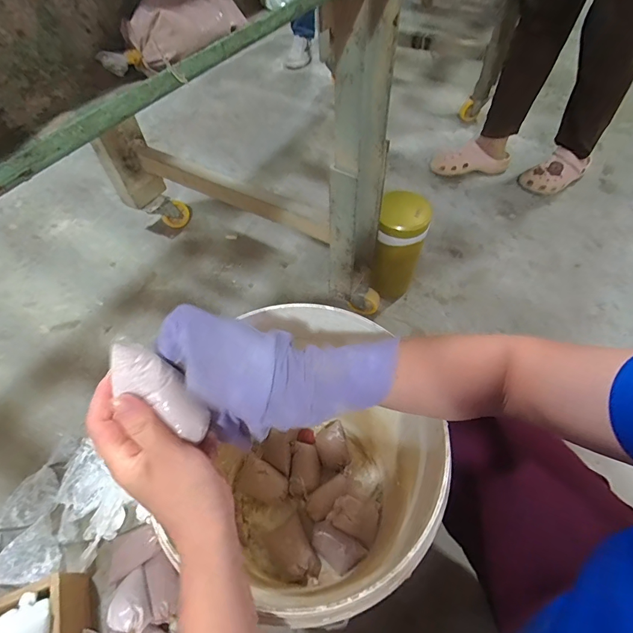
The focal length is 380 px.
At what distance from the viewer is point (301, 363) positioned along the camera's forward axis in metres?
0.33

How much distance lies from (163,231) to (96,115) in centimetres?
93.0

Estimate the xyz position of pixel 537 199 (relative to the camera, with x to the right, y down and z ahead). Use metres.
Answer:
(0.662, -0.351, 1.127)

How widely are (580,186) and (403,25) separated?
1.53 metres

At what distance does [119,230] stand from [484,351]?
1038 millimetres

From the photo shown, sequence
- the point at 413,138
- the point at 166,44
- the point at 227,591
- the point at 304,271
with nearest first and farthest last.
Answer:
the point at 166,44, the point at 227,591, the point at 304,271, the point at 413,138

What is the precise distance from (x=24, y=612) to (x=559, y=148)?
154.9 centimetres

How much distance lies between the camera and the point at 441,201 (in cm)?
114.8

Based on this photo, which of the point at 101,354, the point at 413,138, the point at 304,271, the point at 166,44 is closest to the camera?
the point at 166,44

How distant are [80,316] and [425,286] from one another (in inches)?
32.55

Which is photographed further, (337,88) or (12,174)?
(337,88)

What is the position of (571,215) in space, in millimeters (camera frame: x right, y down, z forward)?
(737, -294, 1091)

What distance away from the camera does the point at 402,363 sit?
33.9 cm

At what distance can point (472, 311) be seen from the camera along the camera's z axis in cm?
89.5

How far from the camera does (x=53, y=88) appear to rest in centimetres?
21.5

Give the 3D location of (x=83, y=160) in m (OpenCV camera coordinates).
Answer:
(-0.757, -0.507, 1.220)

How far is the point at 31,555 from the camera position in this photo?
24.13 inches

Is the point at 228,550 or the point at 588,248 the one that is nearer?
the point at 228,550

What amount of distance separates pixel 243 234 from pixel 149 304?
0.32 metres

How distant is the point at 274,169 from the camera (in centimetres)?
121.9

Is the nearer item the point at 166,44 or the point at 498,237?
the point at 166,44

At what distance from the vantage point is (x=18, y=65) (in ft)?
0.65

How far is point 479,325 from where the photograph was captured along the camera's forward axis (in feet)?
2.91
